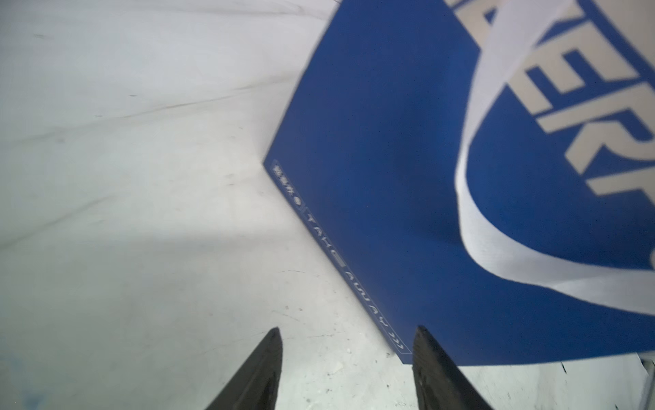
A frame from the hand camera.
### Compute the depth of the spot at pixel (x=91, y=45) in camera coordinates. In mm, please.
165 millimetres

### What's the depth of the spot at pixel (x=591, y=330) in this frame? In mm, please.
101 millimetres

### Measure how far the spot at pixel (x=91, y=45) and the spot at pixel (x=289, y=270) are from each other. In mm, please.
208 millimetres

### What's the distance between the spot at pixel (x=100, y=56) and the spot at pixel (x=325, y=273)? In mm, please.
224 millimetres

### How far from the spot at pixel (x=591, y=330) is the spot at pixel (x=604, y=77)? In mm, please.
98 millimetres

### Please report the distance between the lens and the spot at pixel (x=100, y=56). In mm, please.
165 millimetres

